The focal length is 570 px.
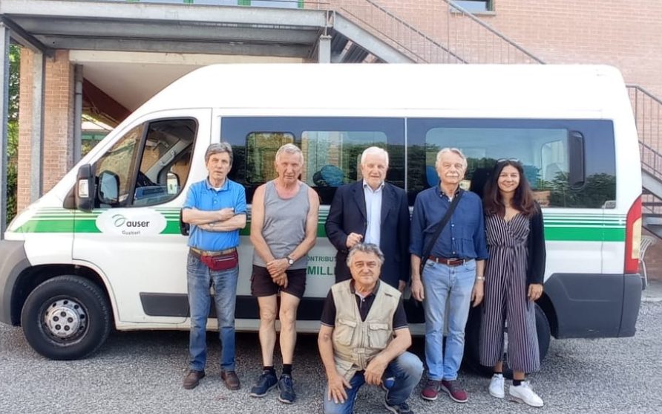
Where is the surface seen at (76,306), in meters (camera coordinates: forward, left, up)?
(4.90, 2.21, -0.86)

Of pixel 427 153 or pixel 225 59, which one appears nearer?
pixel 427 153

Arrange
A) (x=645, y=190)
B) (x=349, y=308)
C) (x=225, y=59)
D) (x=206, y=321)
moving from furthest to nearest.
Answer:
1. (x=225, y=59)
2. (x=645, y=190)
3. (x=206, y=321)
4. (x=349, y=308)

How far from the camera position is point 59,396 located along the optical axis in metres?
4.20

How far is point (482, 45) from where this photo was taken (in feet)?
32.2

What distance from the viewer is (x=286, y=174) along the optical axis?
4.17 metres

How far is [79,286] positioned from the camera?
15.9 ft

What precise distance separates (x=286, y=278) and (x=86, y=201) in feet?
6.03

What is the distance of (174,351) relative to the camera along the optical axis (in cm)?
534

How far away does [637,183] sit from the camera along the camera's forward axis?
4.71 m

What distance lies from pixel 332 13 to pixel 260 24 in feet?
3.38

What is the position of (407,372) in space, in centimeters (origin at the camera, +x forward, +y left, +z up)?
(380, -50, -109)

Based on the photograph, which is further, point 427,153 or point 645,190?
point 645,190

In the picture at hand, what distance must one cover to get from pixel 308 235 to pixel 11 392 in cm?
253

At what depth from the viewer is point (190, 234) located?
434 centimetres

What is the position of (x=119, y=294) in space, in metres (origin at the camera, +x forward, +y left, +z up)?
(4.83, 1.80, -0.75)

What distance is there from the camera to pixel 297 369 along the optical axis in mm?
4951

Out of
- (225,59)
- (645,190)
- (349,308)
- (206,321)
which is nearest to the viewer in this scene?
(349,308)

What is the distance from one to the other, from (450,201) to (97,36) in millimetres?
6627

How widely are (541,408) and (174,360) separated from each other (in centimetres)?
306

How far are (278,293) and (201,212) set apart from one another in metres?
0.85

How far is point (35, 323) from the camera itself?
15.9 feet

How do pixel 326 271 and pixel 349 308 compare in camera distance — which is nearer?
pixel 349 308
